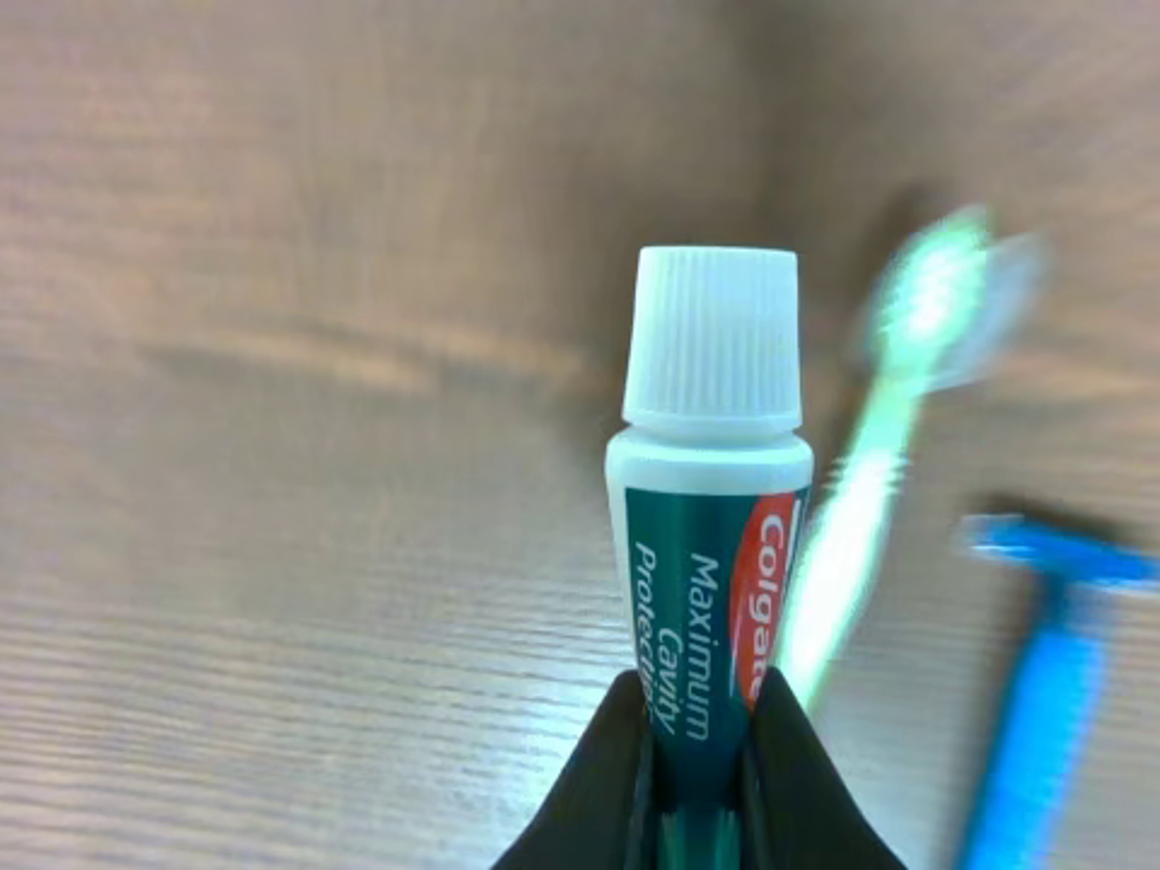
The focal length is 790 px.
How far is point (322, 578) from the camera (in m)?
0.208
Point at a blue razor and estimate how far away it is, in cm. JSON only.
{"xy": [1081, 566], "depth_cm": 19.3}
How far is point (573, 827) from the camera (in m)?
0.062
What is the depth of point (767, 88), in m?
0.208
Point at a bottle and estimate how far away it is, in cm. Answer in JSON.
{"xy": [706, 457], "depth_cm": 7.6}
